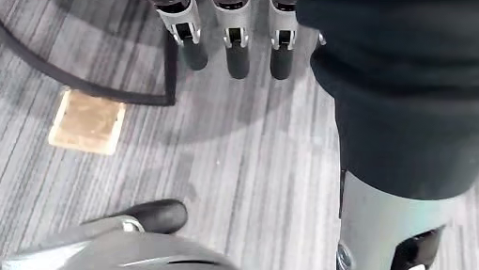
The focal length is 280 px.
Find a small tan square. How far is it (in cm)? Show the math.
Location: (88, 121)
Edge pixels: (80, 149), (94, 97)
Span in the image = sqrt((94 - 80)**2 + (149 - 97)**2) = 54 px
Physical span ~ 9.3 cm
Distance from the camera = focal length * physical span / span in the image = 280 * 9.3 / 54 = 48.2 cm
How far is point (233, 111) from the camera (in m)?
0.547
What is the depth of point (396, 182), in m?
0.067
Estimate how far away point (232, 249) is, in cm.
49.8
